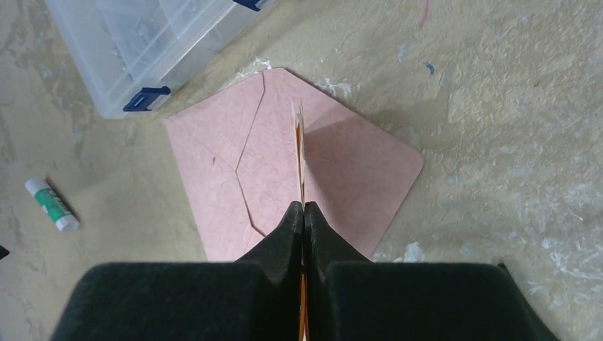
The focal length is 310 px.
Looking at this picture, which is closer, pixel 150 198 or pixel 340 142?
pixel 340 142

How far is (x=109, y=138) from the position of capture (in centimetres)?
30.5

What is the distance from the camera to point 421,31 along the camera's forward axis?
0.523ft

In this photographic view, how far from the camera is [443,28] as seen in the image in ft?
0.508

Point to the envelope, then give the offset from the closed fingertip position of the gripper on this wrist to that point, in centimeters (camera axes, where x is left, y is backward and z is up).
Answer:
(356,171), offset (-3.3, -4.4, 2.8)

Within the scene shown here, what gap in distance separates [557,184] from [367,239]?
4.09 inches

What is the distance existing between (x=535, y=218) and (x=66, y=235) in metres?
0.493

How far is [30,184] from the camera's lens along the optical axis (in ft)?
1.213

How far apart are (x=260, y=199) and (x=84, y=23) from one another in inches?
7.16

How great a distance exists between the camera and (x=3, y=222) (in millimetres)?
485

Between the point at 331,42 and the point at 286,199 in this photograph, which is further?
the point at 286,199

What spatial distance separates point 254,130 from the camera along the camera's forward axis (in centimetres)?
22.1

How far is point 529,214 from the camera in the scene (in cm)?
15.5

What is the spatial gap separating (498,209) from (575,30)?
8.8 centimetres

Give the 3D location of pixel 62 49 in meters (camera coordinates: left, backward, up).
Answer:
(0.249, -0.310, 0.127)

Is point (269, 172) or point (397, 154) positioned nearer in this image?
point (397, 154)

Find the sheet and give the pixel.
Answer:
[299, 149]

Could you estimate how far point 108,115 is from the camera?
225 millimetres

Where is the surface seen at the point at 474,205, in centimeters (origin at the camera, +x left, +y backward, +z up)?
(-9.0, -16.6, -1.7)
